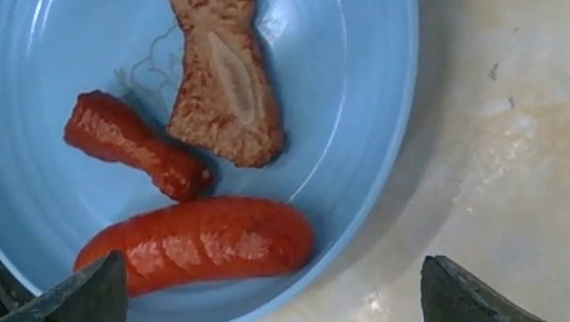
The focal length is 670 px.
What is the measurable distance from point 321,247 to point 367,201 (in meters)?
0.024

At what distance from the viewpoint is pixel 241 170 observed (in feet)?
0.797

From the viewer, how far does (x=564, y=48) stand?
0.204m

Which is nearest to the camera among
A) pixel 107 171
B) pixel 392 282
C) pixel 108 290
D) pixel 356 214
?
pixel 108 290

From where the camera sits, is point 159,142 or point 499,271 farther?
point 159,142

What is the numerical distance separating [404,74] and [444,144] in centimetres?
3.5

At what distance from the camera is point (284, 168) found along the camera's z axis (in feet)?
0.773

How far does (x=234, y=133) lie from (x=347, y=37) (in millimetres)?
51

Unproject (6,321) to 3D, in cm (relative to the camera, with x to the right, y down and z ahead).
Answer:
(-4.4, 2.5, 10.5)

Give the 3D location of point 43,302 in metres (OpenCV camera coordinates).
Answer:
(-0.041, 0.024, 0.112)

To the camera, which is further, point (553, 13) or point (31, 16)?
point (31, 16)

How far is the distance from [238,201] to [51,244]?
95mm

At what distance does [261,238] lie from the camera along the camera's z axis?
21.0 cm

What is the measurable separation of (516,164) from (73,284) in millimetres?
144

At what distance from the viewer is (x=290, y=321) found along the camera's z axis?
24.1 centimetres

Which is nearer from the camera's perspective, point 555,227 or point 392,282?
point 555,227

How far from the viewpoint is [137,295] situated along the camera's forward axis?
0.779ft

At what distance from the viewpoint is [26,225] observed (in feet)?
0.890

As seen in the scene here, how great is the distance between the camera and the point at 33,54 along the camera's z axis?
282 mm

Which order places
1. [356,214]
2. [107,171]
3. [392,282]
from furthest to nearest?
[107,171], [392,282], [356,214]

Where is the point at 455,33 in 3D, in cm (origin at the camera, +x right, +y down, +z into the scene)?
(5.6, -4.2, 21.8)

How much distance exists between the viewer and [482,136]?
0.214m
